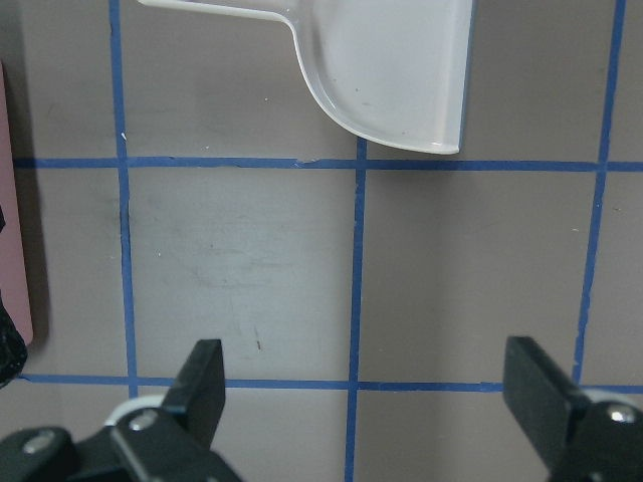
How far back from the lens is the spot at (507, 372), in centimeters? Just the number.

14.2

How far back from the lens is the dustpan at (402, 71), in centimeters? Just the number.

44.9

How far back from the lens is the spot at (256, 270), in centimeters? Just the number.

48.7

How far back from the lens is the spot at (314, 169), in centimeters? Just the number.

46.8

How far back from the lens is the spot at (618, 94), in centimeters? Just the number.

45.2

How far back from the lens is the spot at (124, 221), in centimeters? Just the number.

47.9

